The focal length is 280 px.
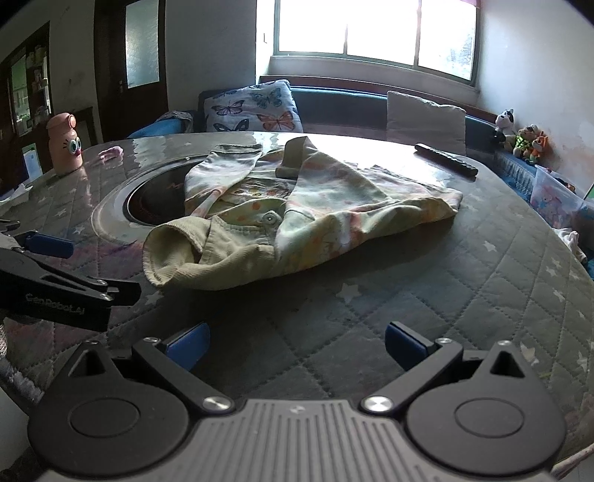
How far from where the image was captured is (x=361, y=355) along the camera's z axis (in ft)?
0.667

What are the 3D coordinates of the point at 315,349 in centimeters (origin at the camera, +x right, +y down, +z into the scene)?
(1.5, 7.2, 20.7)

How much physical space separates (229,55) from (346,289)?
7.123 ft

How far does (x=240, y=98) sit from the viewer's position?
5.238 feet

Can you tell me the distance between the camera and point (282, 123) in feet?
5.275

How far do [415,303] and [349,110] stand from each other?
183.7cm

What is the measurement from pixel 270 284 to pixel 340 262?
7.8 centimetres

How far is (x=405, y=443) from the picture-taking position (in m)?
0.044

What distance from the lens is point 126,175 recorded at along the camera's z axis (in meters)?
0.485

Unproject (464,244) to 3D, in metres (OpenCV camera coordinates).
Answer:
(0.226, -0.017, 0.324)

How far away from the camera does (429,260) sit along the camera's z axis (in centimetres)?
29.6

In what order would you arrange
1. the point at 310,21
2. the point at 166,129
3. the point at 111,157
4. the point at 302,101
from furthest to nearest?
the point at 310,21, the point at 302,101, the point at 166,129, the point at 111,157

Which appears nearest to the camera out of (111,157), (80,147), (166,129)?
(80,147)

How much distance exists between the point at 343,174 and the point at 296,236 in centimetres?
17.0

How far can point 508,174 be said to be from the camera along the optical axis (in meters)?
1.456

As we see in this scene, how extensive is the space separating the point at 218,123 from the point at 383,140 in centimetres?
113.5

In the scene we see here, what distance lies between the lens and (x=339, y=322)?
0.748 ft

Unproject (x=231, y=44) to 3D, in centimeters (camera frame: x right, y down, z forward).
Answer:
(-49.1, -161.3, 159.2)

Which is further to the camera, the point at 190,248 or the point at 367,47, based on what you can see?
the point at 367,47

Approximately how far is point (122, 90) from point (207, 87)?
1.141m

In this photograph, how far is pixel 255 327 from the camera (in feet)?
0.729

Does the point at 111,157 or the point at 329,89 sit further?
the point at 329,89

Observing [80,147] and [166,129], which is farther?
[166,129]
